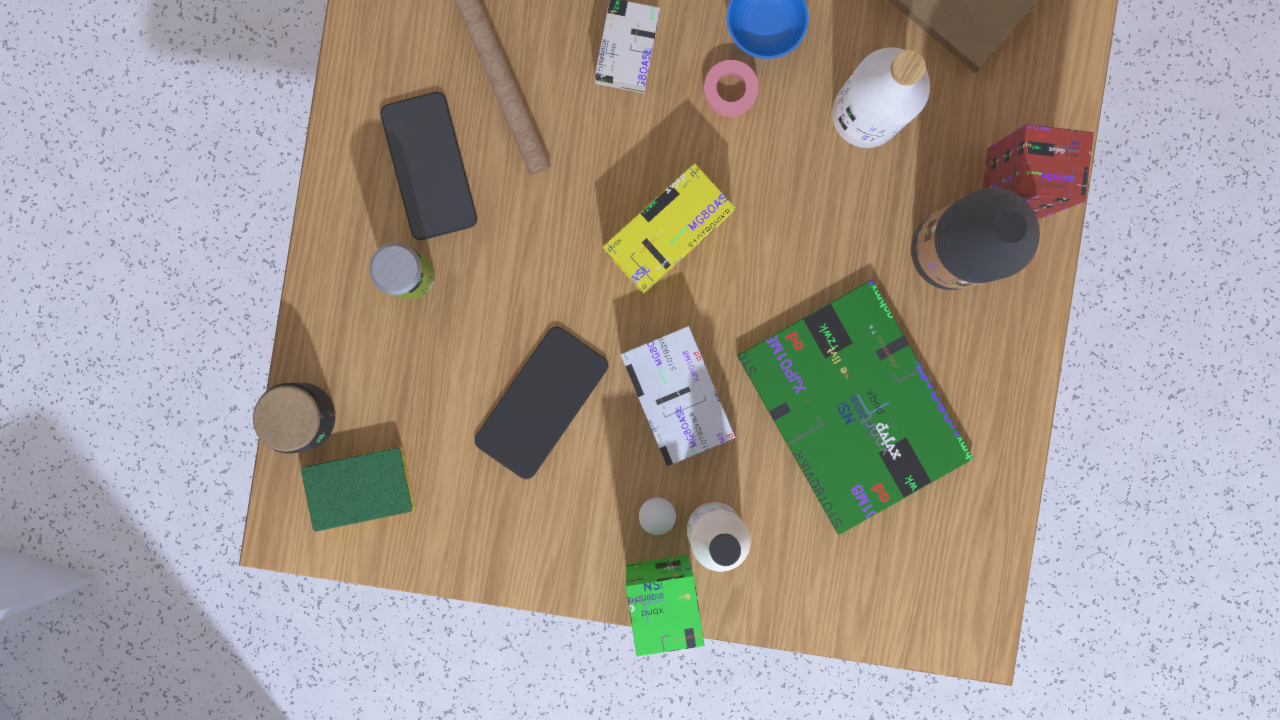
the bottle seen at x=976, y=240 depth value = 1.72 meters
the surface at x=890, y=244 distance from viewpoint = 1.98 meters
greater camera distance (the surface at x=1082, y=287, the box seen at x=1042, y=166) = The surface at x=1082, y=287
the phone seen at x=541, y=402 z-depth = 1.97 meters
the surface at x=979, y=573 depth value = 1.98 meters
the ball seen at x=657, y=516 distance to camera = 1.94 meters
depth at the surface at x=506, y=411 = 1.97 meters
